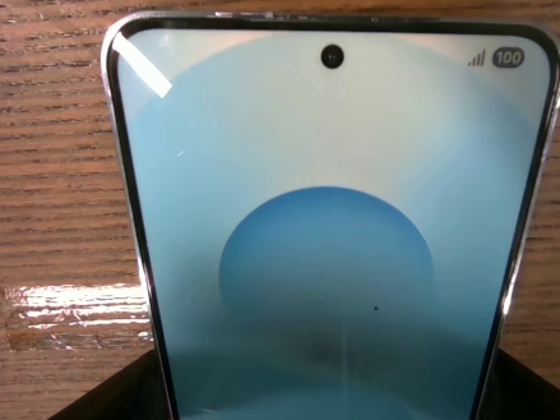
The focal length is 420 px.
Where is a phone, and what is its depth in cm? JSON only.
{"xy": [333, 137], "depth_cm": 6.8}
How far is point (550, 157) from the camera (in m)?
0.079
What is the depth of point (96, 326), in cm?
9.3
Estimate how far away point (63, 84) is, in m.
0.072
